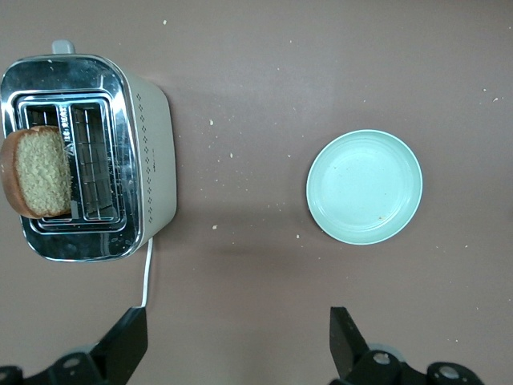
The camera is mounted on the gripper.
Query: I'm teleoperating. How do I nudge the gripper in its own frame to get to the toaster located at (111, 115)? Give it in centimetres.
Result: 16.0 centimeters to the left, 13.7 centimeters up, 20.2 centimeters forward
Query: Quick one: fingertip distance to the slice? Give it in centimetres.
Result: 31.2 centimeters
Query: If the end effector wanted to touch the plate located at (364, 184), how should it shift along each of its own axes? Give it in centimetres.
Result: 19.2 centimeters to the right, 5.0 centimeters up, 38.1 centimeters forward
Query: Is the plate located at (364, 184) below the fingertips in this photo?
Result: no
